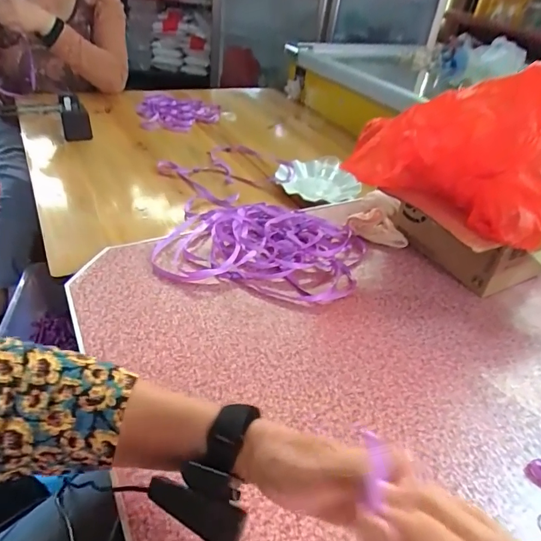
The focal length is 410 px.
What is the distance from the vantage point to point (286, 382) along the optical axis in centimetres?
46.8

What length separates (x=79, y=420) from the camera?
31.0 cm

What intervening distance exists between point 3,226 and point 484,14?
210.1 centimetres

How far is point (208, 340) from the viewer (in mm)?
502

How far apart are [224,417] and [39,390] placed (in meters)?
0.14

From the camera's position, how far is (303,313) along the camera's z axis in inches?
21.95

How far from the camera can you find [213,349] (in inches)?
19.34

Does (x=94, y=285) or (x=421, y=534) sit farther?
(x=94, y=285)

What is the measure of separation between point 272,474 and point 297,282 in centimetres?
35.7

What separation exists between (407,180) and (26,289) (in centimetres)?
136.1

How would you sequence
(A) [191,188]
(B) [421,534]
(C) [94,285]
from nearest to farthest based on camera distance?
1. (B) [421,534]
2. (C) [94,285]
3. (A) [191,188]

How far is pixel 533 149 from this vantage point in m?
0.47

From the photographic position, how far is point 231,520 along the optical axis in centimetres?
27.9

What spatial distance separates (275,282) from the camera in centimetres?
60.0

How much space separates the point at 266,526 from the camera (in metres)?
0.35

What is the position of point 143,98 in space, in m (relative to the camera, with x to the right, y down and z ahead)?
(-0.368, -0.497, 1.194)

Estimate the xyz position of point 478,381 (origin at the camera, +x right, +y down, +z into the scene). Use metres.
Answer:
(0.246, 0.131, 0.493)

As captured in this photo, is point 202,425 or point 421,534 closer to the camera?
point 421,534

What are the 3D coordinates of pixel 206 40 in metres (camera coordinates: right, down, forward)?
(-0.319, -1.156, 2.065)

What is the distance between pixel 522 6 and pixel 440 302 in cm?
169.9

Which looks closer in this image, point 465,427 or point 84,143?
point 465,427

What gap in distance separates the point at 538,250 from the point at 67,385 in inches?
22.16

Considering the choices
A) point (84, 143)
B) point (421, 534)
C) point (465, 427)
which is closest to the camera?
point (421, 534)
